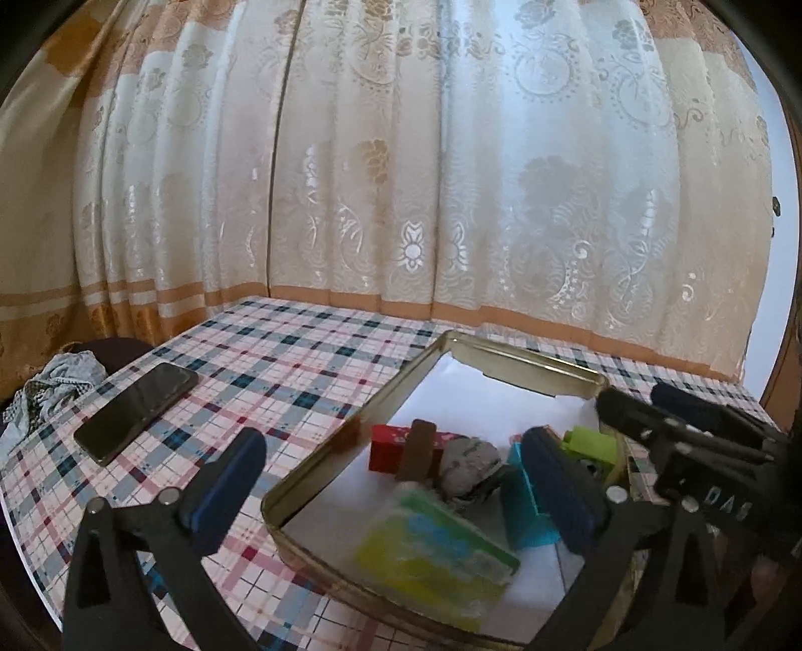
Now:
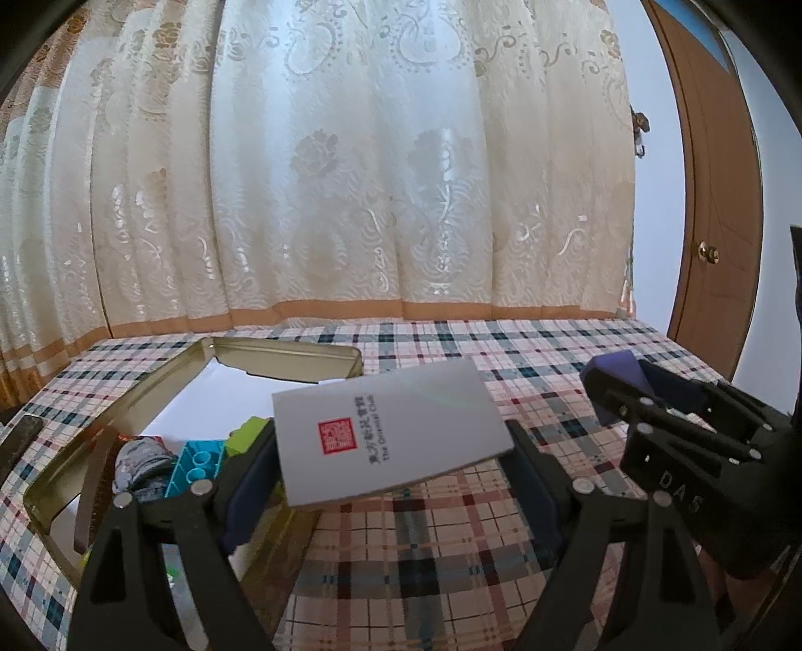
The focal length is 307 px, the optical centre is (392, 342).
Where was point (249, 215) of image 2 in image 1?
[479, 217]
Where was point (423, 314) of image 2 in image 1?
[604, 347]
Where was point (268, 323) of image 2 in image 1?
[471, 324]
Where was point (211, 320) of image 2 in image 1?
[409, 306]
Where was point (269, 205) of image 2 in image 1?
[496, 212]
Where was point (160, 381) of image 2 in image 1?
[412, 370]
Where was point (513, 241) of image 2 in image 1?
[680, 300]
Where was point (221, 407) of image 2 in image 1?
[474, 405]
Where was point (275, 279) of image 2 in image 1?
[485, 283]
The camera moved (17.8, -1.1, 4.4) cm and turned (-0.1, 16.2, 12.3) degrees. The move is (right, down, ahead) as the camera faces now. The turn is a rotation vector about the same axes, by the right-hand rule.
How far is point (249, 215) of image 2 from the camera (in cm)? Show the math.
In image 1: (479, 217)
Lens distortion: too large to triangulate
Depth by eye ≈ 39.2 cm
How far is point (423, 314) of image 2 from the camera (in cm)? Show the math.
In image 1: (604, 347)
Lens distortion: too large to triangulate
Depth by eye ≈ 49.0 cm
